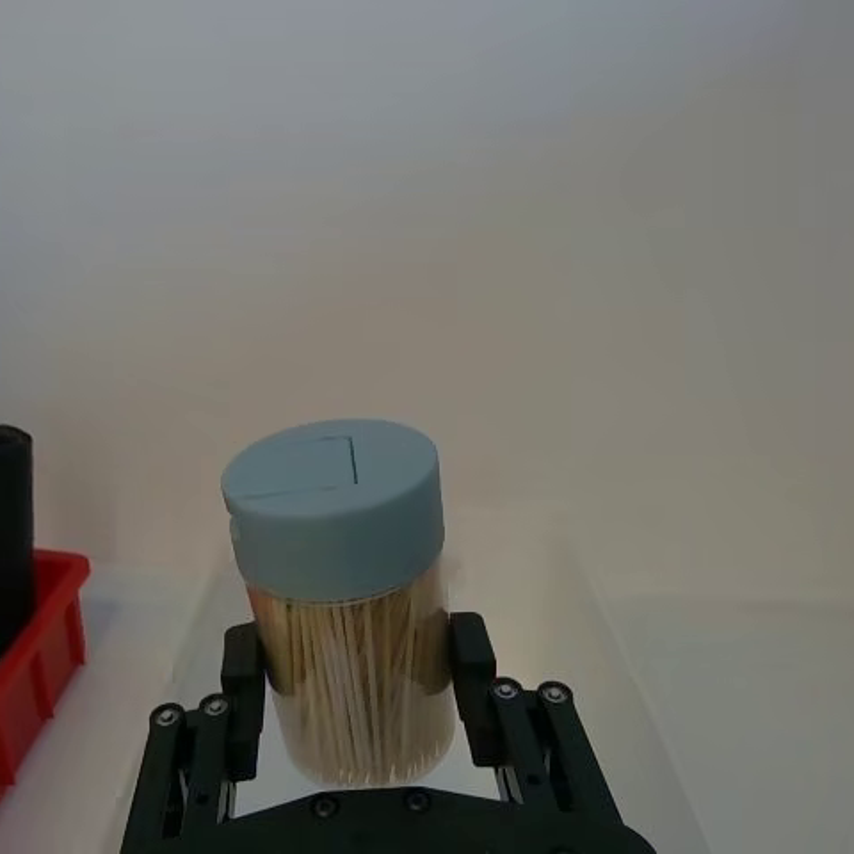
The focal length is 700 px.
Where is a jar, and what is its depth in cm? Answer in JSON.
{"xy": [333, 502], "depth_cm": 13.0}
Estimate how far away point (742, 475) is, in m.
0.481
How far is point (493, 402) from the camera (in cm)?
48.0
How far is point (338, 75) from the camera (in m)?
0.413
